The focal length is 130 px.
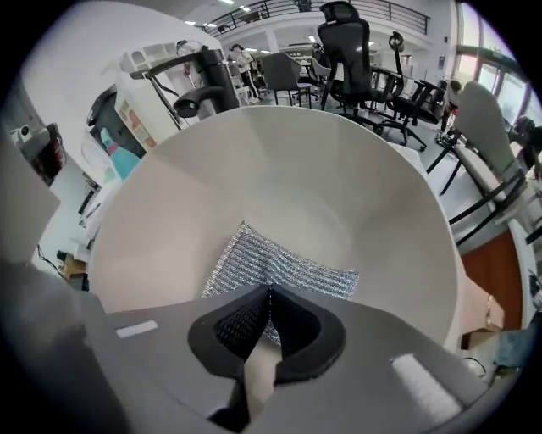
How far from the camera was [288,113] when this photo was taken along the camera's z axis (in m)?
0.13

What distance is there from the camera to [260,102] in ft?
7.67

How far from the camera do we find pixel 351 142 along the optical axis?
12.9 centimetres

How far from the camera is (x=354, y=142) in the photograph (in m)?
0.13

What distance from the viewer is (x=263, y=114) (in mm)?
131

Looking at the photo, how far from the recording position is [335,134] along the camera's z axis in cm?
13.2

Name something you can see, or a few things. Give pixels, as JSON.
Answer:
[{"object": "scrubber", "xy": [288, 264]}]

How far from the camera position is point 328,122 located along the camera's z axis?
0.13 meters
